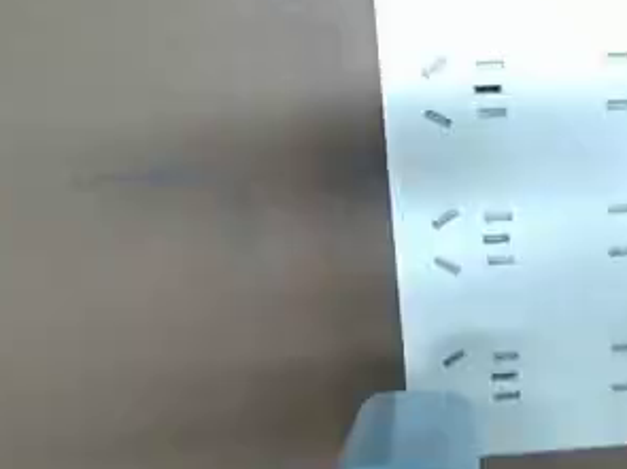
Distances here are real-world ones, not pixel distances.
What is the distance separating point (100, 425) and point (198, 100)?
10.8cm

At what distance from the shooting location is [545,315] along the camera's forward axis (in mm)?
230

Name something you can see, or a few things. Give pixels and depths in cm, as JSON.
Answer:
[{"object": "power strip", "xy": [553, 170], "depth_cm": 22.2}, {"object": "tabletop", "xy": [52, 274], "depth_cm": 26.4}]

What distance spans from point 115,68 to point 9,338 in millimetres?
90

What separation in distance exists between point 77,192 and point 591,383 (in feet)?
0.53

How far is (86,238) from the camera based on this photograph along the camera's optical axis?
260mm

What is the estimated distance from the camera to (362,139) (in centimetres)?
24.4

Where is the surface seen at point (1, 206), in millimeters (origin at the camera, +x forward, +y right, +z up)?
(261, -90, 8)

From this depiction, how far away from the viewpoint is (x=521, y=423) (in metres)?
0.24

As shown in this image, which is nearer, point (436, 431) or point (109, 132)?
point (436, 431)

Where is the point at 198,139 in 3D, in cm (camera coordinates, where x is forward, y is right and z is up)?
(25.0, -3.2, 2.8)

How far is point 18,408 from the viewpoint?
0.902 ft

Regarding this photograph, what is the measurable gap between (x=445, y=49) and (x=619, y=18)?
0.05 metres

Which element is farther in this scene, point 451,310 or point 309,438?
point 309,438

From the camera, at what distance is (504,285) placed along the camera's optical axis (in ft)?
0.75

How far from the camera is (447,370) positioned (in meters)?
0.24

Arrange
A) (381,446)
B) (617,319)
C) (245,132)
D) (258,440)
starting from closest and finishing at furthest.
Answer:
1. (381,446)
2. (617,319)
3. (245,132)
4. (258,440)

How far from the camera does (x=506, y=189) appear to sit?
8.84 inches
